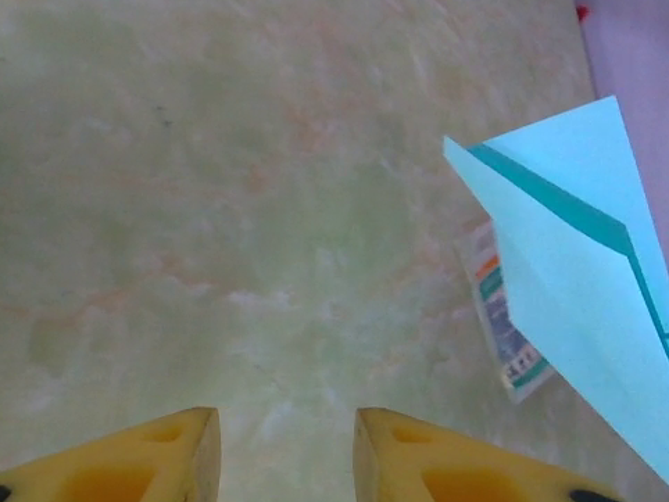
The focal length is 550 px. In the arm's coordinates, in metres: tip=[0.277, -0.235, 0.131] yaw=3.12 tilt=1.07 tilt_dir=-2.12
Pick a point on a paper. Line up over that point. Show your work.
Paper: pixel (555, 182)
Where the gripper would land: (44, 408)
Offset right in the picture: about 0.164 m
Offset up in the picture: about 0.098 m
Picture right, in the arm's axes = (cos(yaw), sin(yaw)) = (cos(3.12), sin(3.12)) = (-1.000, 0.022)
Picture up, in the arm's axes = (-sin(yaw), cos(yaw)) = (-0.022, -1.000)
Move = offset right * picture right + offset up * picture up = 0.164 * (-1.000, 0.022) + 0.098 * (-0.022, -1.000) = (-0.166, -0.094) m
Goal = tip + move = (0.277, -0.235) + (-0.166, -0.094) = (0.111, -0.329) m
Length of the move = sqrt((-0.166)^2 + (-0.094)^2) = 0.191 m
Lined up already (within 0.02 m)? 0.191 >= 0.02, so no
